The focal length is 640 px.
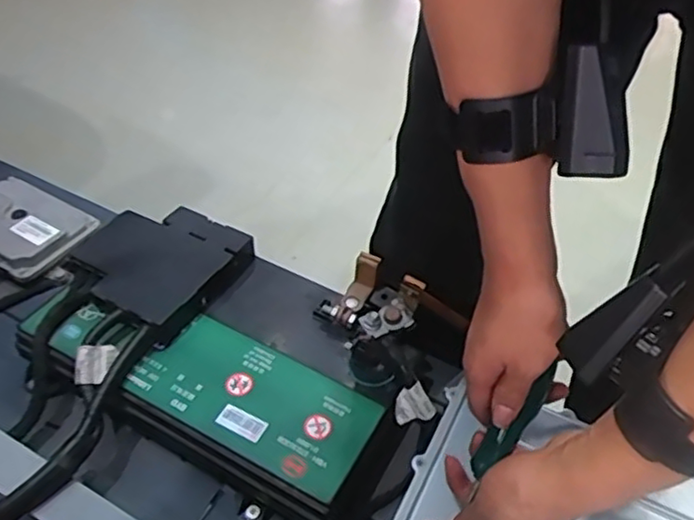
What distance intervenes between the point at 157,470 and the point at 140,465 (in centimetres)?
1.7

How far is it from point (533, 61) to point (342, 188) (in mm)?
1007

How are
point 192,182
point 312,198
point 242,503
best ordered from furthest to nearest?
point 192,182 > point 312,198 > point 242,503

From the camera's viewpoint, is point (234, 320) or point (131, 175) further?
point (131, 175)

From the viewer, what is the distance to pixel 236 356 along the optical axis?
0.597 m

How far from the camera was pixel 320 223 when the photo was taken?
128.6 cm

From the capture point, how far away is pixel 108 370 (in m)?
0.583

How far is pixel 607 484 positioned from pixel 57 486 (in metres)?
0.428

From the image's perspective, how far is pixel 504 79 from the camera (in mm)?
347

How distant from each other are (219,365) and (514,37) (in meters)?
0.388

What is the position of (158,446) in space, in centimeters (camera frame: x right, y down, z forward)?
(-17.8, 17.6, 60.7)

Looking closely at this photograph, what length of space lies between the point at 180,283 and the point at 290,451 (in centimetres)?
19.4

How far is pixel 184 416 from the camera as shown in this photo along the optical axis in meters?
0.553

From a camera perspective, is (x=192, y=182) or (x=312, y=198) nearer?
(x=312, y=198)

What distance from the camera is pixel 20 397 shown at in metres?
0.633

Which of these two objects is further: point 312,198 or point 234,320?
point 312,198

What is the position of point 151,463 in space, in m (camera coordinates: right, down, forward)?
(-0.181, 0.188, 0.595)

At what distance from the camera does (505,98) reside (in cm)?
34.8

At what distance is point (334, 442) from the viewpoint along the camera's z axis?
0.543m

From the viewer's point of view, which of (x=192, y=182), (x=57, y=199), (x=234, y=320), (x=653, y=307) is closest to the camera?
(x=653, y=307)

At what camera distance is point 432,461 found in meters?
0.523

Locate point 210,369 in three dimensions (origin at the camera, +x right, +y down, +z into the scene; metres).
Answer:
(-0.124, 0.100, 0.585)

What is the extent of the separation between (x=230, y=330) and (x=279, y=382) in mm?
75
